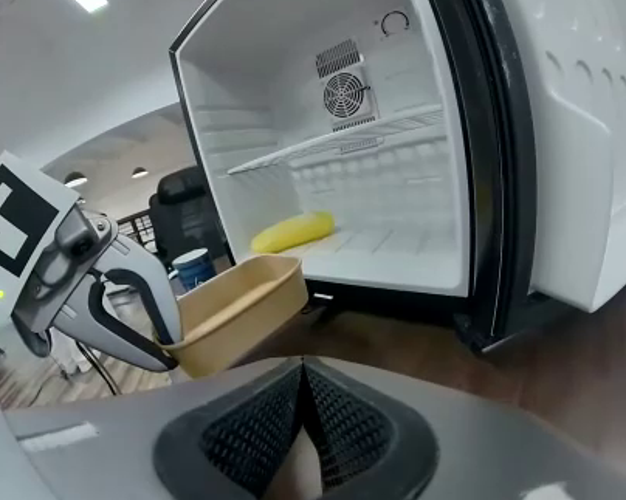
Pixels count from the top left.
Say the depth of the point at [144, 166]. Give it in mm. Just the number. 3113
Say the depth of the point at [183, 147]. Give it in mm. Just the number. 3216
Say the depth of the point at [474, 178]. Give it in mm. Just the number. 150
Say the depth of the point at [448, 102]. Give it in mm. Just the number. 153
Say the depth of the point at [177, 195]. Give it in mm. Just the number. 1260
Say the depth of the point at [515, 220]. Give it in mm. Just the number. 130
